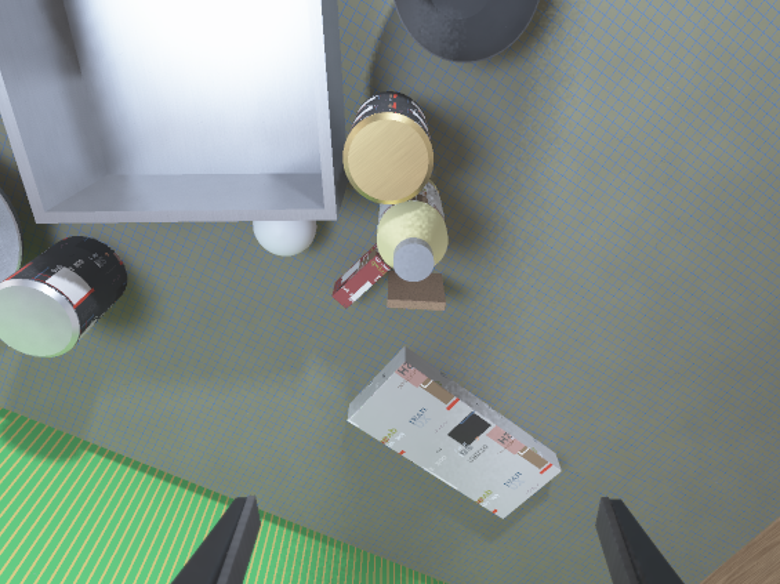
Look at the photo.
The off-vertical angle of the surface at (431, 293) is 0 degrees.
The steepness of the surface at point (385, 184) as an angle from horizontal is 0 degrees.
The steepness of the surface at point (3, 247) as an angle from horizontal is 38 degrees.
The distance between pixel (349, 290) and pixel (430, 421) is 17.8 cm.
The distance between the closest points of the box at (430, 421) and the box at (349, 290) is 8.4 cm.
